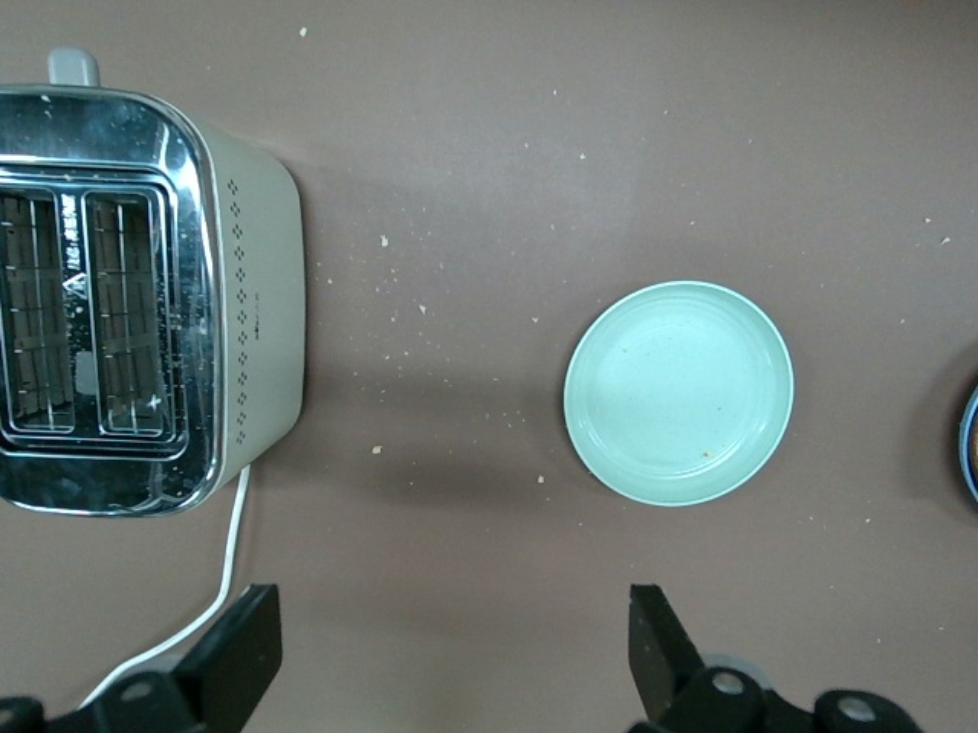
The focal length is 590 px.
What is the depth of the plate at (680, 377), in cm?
51.5
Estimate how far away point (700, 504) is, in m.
0.551
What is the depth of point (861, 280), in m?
0.513
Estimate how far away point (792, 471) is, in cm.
54.4
